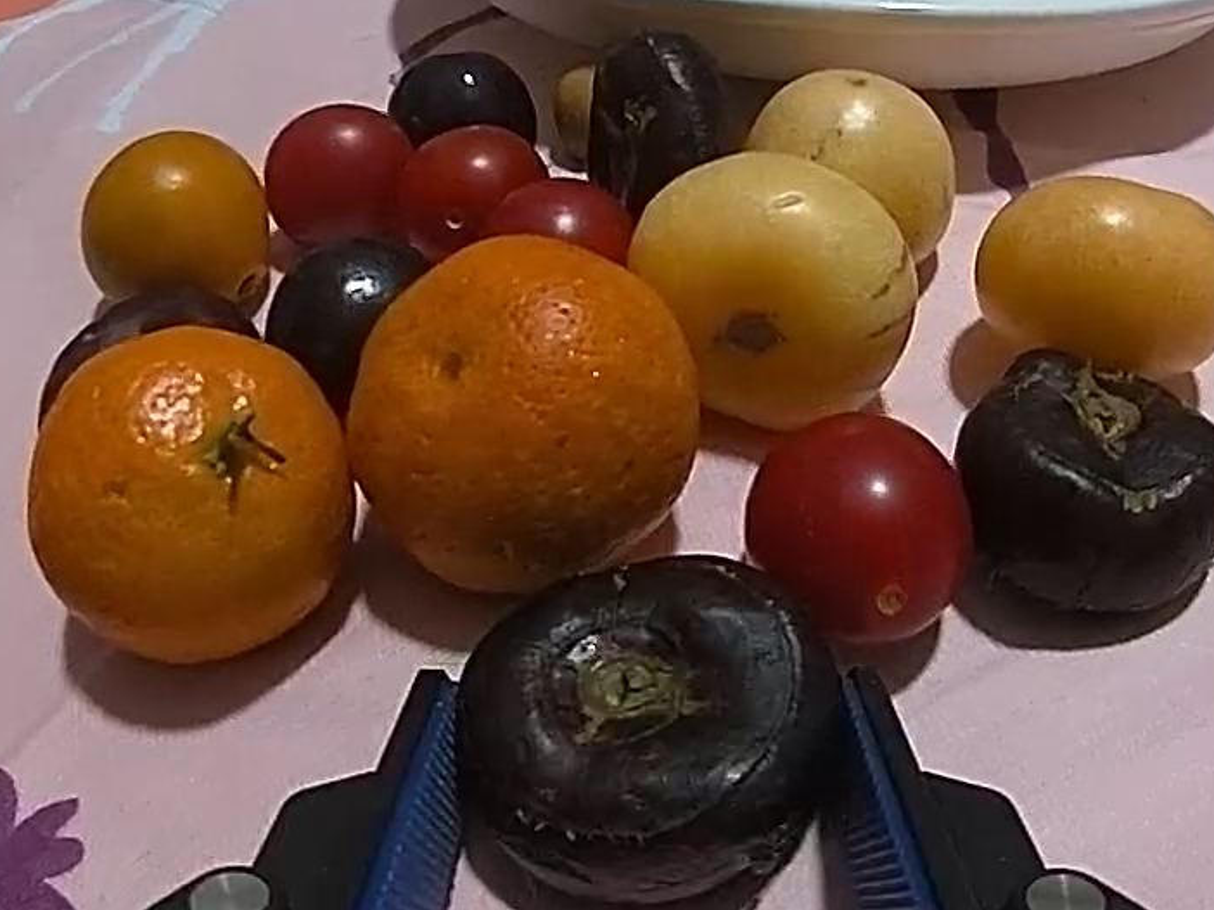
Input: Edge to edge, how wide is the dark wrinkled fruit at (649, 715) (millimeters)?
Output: 40 mm
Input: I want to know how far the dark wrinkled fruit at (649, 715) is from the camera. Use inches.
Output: 4.3 in
